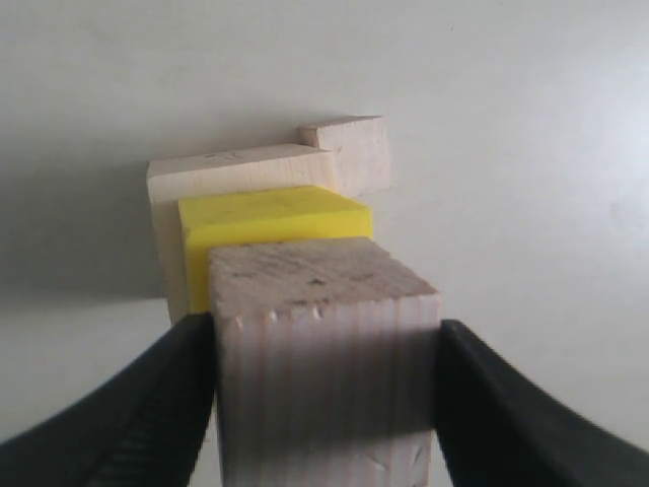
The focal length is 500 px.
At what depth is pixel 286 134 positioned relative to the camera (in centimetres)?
28.9

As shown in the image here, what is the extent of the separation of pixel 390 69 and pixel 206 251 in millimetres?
197

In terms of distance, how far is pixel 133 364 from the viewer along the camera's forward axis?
3.57 inches

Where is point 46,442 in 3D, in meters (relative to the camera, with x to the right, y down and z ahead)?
(-0.036, 0.029, 0.066)

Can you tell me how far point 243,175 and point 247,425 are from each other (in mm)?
120

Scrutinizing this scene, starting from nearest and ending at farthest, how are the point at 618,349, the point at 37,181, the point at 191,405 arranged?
the point at 191,405, the point at 37,181, the point at 618,349

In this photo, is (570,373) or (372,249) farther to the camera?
(570,373)

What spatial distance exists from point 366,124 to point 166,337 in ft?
0.61

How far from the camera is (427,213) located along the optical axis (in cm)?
32.8

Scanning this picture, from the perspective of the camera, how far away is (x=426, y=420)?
0.381 feet

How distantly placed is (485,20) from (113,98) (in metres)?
0.22

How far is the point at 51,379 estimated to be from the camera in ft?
0.90

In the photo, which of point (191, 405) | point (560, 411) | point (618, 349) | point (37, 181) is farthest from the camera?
point (618, 349)

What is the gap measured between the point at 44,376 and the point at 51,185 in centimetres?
10.5

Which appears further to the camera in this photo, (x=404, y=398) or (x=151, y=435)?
(x=404, y=398)

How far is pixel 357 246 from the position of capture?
151 mm

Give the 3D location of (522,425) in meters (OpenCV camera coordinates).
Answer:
(0.030, 0.030, 0.075)

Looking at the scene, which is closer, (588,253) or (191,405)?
(191,405)

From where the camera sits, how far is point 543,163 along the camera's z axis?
347 mm

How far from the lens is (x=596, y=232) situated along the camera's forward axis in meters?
0.37

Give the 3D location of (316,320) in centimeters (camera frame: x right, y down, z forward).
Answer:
(-0.1, 2.1, 10.5)

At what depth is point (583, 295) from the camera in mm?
383

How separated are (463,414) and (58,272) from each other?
0.24 meters
